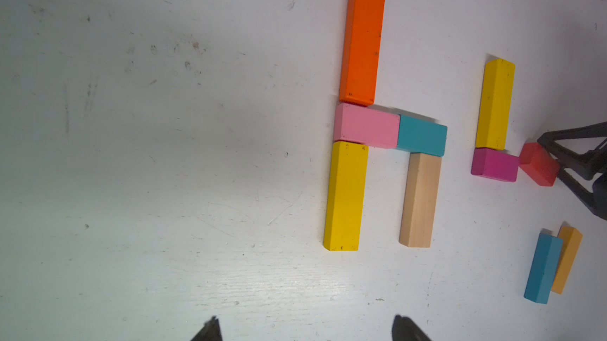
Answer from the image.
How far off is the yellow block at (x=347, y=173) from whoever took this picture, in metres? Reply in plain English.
The camera sees the yellow block at (x=347, y=173) at a depth of 0.203 metres.
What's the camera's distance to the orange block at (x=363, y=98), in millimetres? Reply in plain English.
In camera coordinates, the orange block at (x=363, y=98) has a depth of 202 millimetres.
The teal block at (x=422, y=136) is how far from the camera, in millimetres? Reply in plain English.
Looking through the camera, the teal block at (x=422, y=136) is about 226 millimetres away.
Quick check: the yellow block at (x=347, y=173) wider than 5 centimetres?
no
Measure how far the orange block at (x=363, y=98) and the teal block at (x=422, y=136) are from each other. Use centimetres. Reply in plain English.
The estimated distance from the teal block at (x=422, y=136) to the orange block at (x=363, y=98) is 7.1 centimetres.
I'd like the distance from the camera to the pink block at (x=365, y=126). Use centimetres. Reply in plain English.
The pink block at (x=365, y=126) appears at a camera distance of 20.3 centimetres.
